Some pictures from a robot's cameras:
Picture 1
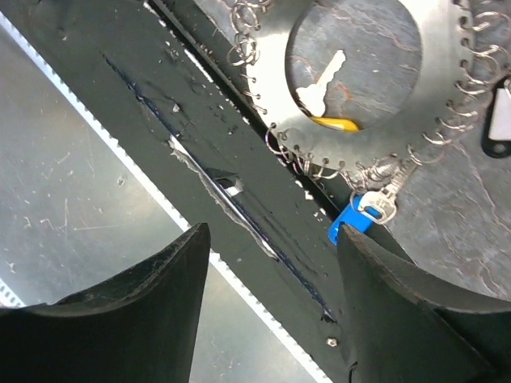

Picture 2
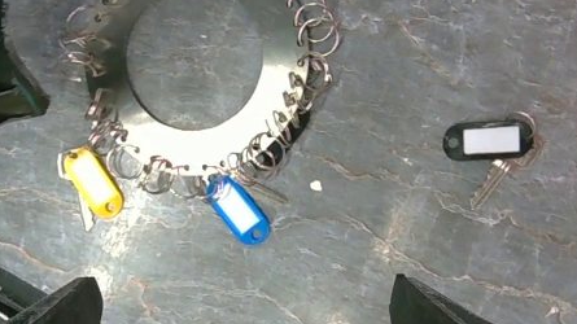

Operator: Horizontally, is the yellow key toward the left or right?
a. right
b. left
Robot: b.
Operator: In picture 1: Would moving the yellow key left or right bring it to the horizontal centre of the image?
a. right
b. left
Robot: b.
